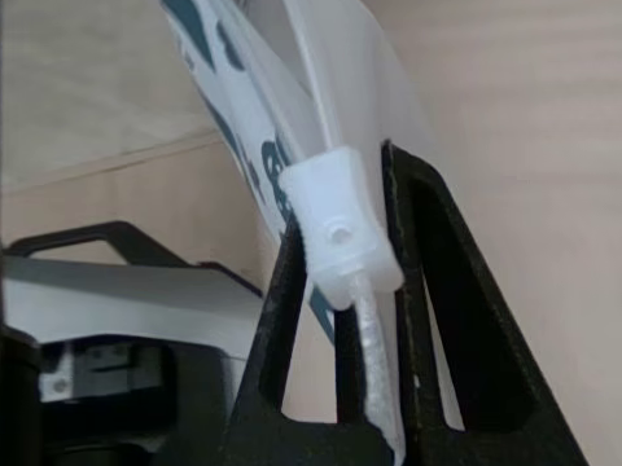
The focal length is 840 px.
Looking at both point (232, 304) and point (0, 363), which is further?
point (232, 304)

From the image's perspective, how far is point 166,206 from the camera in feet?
3.942

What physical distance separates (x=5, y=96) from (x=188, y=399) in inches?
30.42

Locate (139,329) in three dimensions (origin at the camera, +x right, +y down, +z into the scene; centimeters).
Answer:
(-17.1, 9.5, 83.6)

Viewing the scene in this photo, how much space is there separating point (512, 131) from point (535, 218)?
3.0 cm

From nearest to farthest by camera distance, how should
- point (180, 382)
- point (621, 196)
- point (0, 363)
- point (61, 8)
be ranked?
point (621, 196) < point (0, 363) < point (180, 382) < point (61, 8)

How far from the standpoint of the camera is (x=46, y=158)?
129.0 centimetres

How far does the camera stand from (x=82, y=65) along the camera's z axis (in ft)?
4.450

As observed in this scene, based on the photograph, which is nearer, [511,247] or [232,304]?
[511,247]

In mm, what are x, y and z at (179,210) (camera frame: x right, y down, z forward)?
(-188, -34, 1193)

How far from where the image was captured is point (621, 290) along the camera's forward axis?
0.228m

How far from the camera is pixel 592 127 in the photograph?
0.250 m

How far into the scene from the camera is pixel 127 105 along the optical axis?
129.7 centimetres

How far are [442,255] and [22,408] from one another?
0.502m

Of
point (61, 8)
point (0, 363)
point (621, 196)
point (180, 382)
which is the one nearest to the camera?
point (621, 196)

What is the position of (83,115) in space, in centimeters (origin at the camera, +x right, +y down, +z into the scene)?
(-36.0, -18.7, 131.0)

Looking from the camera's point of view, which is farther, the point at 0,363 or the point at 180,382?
the point at 180,382

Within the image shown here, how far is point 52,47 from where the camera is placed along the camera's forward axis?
4.557ft

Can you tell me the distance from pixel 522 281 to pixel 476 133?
50 mm

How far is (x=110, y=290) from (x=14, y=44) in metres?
0.746

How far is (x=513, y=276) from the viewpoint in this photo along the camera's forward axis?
0.776 ft

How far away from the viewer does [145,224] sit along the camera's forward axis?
1.193 m

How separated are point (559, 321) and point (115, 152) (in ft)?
3.636
